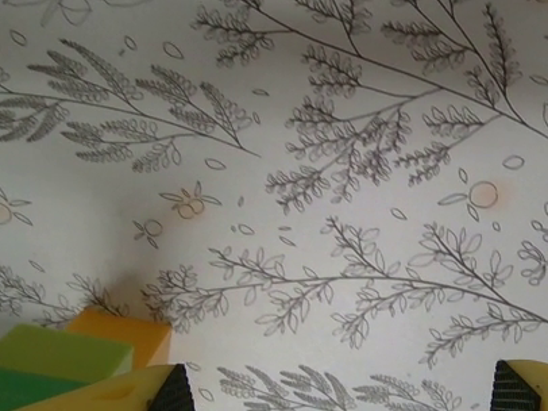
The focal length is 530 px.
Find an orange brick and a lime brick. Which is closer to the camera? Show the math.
Orange brick: pixel (147, 335), depth ≈ 17.6 cm
Lime brick: pixel (45, 352), depth ≈ 13.9 cm
Depths: 13.9 < 17.6
Answer: lime brick
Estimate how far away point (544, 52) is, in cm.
15.9
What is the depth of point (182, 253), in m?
0.18
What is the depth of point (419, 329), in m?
0.18
